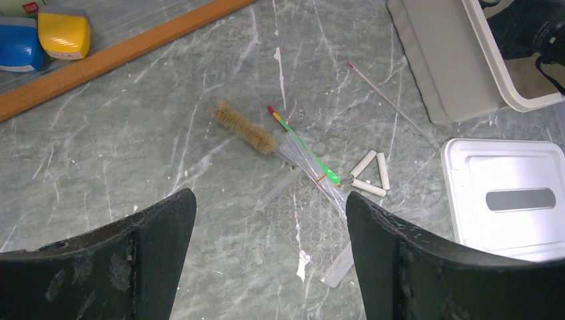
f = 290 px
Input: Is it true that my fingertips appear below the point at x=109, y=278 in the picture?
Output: No.
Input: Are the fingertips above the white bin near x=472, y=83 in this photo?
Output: No.
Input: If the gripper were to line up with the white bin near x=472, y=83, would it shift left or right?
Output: The white bin near x=472, y=83 is positioned to the gripper's right.
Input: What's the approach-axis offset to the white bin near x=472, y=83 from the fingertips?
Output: The white bin near x=472, y=83 lies ahead of the gripper tips, along the gripper axis, by 24.5 centimetres.
